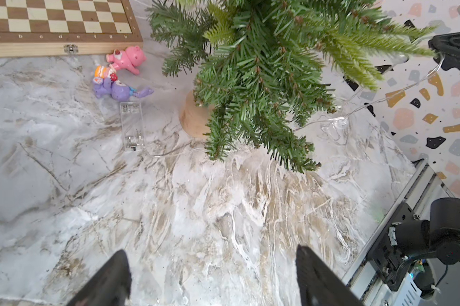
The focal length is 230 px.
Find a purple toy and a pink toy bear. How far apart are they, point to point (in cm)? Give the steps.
Purple toy: at (120, 92), depth ~ 36.8 cm
Pink toy bear: at (125, 59), depth ~ 40.6 cm
Offset in the image plane ~ 6.1 cm
Depth offset = 40.6 - 36.8 = 3.8 cm
Straight-line distance = sqrt(offset in the image plane**2 + depth offset**2) = sqrt(6.1**2 + 3.8**2) = 7.2 cm
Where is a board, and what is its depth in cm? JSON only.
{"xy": [23, 20], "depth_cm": 35.6}
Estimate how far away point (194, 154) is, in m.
0.40
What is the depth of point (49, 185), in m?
0.30
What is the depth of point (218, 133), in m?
0.21
